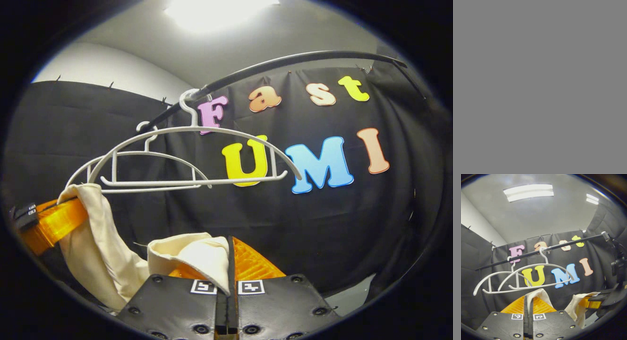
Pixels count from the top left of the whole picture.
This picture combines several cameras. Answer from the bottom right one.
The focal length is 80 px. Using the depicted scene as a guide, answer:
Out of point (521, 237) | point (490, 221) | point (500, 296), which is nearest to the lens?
point (500, 296)

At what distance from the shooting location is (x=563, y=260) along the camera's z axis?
96.1 cm

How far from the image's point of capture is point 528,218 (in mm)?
1891

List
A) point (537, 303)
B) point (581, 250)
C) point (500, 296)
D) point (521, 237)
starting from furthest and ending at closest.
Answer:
point (521, 237)
point (581, 250)
point (500, 296)
point (537, 303)

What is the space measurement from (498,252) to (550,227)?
1935 mm

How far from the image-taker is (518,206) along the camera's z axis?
1.46m

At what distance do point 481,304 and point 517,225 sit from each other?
239.3 centimetres

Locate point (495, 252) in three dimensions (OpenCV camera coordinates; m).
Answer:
(-0.862, -0.107, 1.123)

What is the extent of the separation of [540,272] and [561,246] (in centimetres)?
62.9

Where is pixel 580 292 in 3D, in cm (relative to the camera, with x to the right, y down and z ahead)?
(46.0, 45.3, 69.5)

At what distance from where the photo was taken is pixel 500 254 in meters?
1.10

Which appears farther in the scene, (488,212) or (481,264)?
(488,212)

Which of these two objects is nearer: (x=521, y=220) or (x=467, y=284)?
(x=467, y=284)

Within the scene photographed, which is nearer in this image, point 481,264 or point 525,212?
point 481,264

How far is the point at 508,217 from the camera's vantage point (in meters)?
1.66

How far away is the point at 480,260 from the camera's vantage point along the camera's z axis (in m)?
0.76

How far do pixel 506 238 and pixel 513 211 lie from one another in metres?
1.22

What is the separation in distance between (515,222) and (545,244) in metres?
1.50

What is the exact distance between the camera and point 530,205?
60.41 inches

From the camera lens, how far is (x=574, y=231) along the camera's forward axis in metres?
1.18

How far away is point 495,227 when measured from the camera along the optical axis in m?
1.83

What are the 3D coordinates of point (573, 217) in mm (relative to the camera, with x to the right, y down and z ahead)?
(1102, -1484, 2042)

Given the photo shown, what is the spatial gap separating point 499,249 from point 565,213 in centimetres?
222.2
